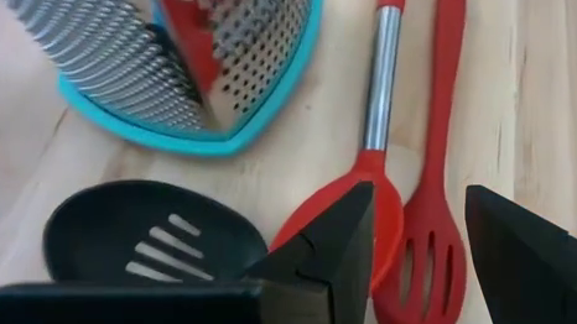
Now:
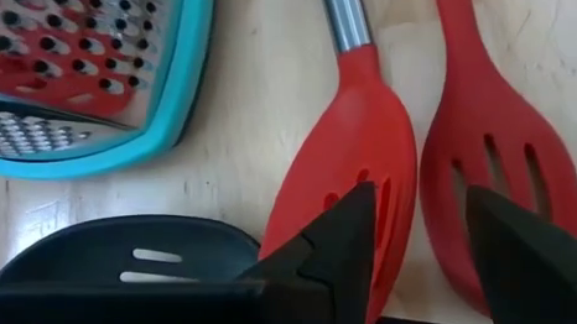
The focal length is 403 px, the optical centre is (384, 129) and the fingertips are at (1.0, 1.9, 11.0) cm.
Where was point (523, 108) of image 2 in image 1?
[453, 224]
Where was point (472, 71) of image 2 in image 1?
[433, 190]
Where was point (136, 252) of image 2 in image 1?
[171, 216]
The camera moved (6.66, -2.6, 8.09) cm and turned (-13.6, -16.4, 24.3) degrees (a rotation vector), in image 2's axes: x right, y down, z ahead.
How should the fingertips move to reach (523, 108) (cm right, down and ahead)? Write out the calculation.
Same point in image 1: (453, 224)
Lens distortion: small
With the camera's turn undone = (453, 224) rotated by (13.6, 16.4, -24.3) degrees = (592, 68)
Shift in x = 592 - 523 = 69 px
Pixels from centre = 592 - 384 = 208 px
Depth = (focal length * move right - pixels from centre * move ahead) / shift = (403 * 6.66 - 208 * 8.09) / 69 = (2683.98 - 1682.72) / 69 = 1001.26 / 69 = 14.5 cm
Right of the camera = (x - centre x) * depth / focal length = (523 - 384) * 14.5 / 403 = 5.0 cm
Down from the camera = (y - centre y) * depth / focal length = (108 - 129) * 14.5 / 403 = -0.8 cm
From the fingertips = (right, down, depth) - fingertips = (5.0, -0.8, 14.5) - (1.0, 1.9, 11.0) = (4.0, -2.7, 3.5) cm
Would closing now pinch that exact spot? no
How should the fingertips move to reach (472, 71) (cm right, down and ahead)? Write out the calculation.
Same point in image 1: (433, 190)
Lens distortion: small
With the camera's turn undone = (433, 190) rotated by (13.6, 16.4, -24.3) degrees = (557, 43)
Shift in x = 557 - 472 = 85 px
Pixels from centre = 557 - 384 = 173 px
Depth = (focal length * move right - pixels from centre * move ahead) / shift = (403 * 6.66 - 173 * 8.09) / 85 = (2683.98 - 1399.57) / 85 = 1284.41 / 85 = 15.1 cm
Right of the camera = (x - centre x) * depth / focal length = (472 - 384) * 15.1 / 403 = 3.3 cm
Down from the camera = (y - centre y) * depth / focal length = (71 - 129) * 15.1 / 403 = -2.2 cm
From the fingertips = (right, down, depth) - fingertips = (3.3, -2.2, 15.1) - (1.0, 1.9, 11.0) = (2.3, -4.1, 4.1) cm
Would closing now pinch that exact spot? no
